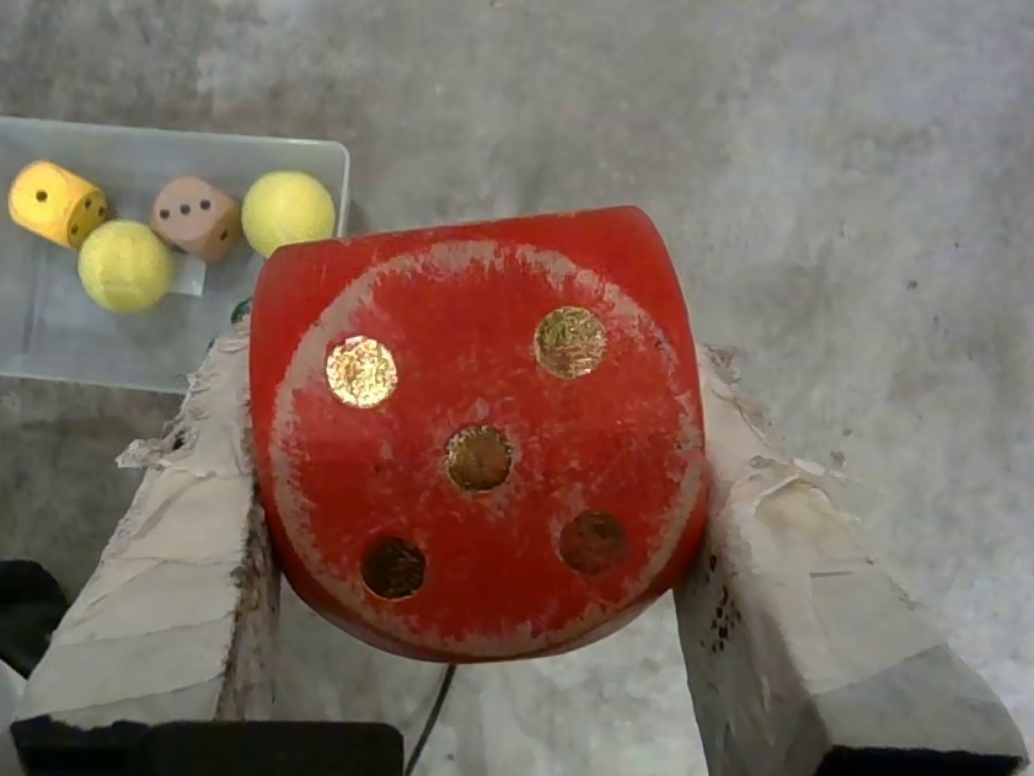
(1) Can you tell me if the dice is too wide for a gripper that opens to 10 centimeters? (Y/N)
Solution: N
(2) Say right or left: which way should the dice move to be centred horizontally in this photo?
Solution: right
